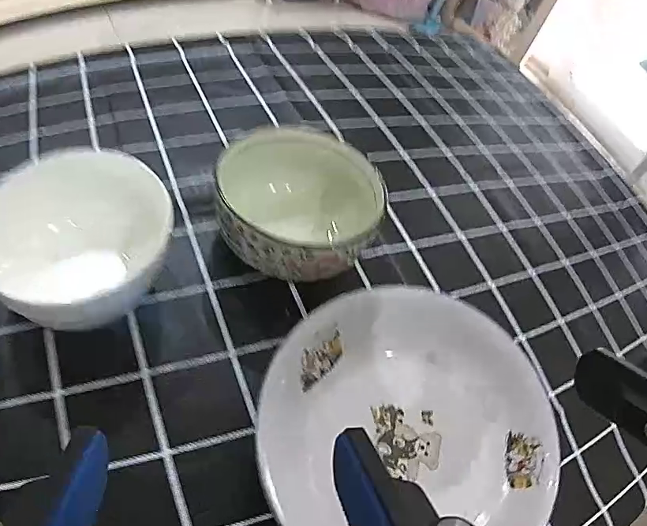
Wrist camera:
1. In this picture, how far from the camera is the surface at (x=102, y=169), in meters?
0.264 meters
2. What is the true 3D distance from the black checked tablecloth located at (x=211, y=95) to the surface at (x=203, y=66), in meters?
0.054 meters
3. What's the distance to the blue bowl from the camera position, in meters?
I don't see a blue bowl.
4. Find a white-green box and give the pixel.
No white-green box in view, so I can't say.
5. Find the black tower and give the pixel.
I don't see a black tower.
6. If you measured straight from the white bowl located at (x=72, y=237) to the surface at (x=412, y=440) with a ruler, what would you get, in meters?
0.234 meters
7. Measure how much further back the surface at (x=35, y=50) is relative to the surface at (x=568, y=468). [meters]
0.860 meters
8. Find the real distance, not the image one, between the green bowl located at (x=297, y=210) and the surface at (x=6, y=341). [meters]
0.208 meters
